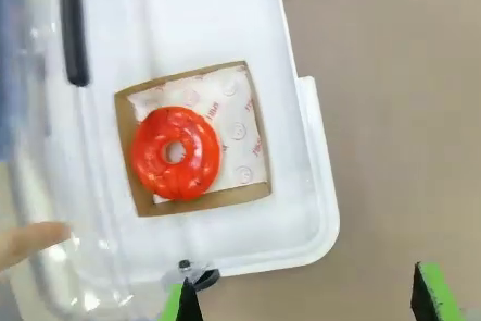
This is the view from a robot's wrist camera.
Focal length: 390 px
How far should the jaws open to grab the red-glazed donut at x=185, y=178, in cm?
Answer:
8.9 centimeters.
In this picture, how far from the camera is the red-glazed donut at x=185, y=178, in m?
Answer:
0.370 meters.
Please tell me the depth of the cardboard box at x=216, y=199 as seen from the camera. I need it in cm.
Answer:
38.2 centimeters.
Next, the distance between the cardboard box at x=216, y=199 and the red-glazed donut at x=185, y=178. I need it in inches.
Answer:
1.5 inches.
